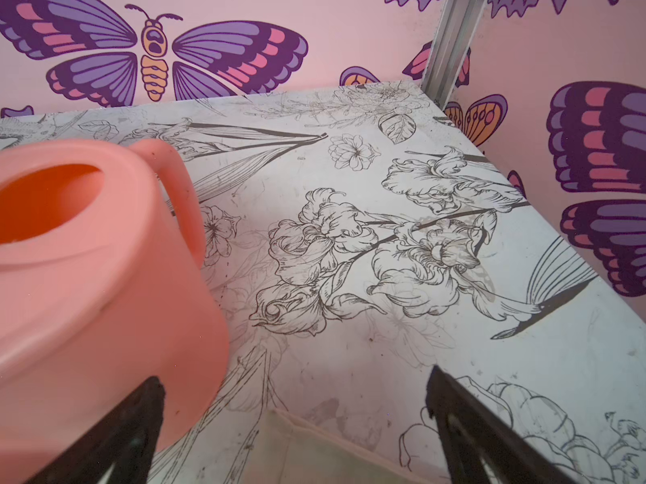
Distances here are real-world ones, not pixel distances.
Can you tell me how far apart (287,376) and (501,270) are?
17.7cm

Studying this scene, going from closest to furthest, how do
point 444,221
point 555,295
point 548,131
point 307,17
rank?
1. point 555,295
2. point 444,221
3. point 548,131
4. point 307,17

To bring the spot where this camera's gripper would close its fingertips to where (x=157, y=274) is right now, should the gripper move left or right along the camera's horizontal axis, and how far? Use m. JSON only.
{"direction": "left", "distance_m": 0.043}

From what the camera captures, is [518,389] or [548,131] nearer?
[518,389]

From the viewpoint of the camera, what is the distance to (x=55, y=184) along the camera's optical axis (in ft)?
0.317

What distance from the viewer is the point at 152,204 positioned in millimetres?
84

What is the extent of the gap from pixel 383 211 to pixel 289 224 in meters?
0.086

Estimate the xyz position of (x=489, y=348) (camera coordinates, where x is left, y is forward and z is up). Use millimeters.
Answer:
(-104, 186, -63)

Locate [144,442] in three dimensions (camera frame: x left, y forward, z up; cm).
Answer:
(5.5, 8.0, -5.8)

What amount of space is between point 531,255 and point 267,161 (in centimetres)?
24.9

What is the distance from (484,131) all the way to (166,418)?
17.36 inches

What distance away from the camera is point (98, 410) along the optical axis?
82 millimetres

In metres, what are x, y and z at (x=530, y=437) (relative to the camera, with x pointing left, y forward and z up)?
(-0.109, 0.159, -0.097)

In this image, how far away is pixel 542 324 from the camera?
199 mm

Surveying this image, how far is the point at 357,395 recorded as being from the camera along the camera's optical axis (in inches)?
6.43

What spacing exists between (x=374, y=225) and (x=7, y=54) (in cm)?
47.4

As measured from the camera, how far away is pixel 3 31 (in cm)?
27.4

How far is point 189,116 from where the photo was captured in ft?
1.116

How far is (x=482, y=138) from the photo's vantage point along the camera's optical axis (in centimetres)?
38.8

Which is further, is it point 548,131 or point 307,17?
point 307,17

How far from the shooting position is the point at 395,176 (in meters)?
0.285

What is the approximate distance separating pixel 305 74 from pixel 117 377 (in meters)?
0.409

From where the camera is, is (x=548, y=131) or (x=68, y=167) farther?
(x=548, y=131)

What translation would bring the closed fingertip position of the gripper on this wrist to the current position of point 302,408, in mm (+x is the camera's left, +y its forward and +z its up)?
(2, 61, -40)

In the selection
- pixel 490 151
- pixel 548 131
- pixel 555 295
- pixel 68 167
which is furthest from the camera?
pixel 490 151

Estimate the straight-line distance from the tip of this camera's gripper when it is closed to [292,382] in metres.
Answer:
0.076

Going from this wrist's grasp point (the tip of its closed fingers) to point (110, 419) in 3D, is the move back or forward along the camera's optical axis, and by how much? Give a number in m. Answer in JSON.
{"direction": "back", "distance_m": 0.027}
